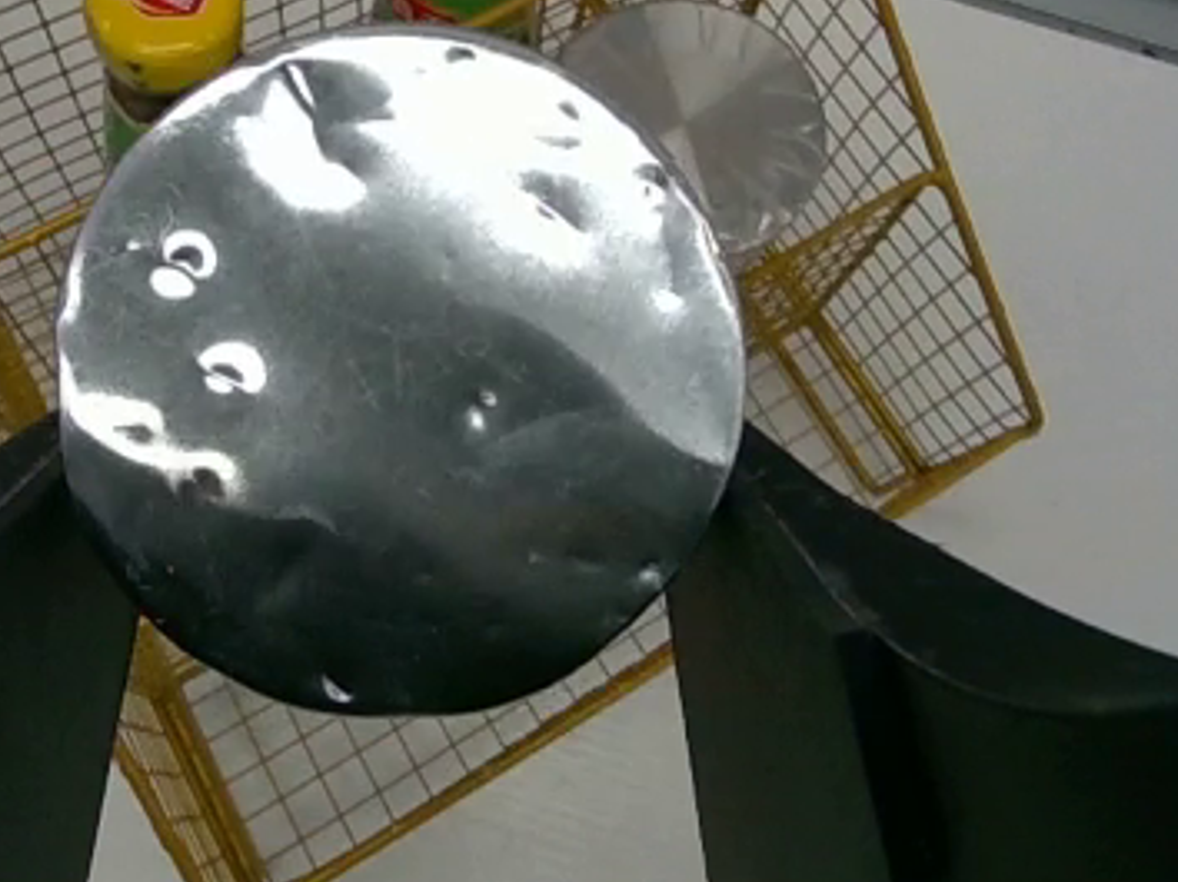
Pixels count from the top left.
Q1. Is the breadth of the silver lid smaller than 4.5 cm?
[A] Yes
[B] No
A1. B

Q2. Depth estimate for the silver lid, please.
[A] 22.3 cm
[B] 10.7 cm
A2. B

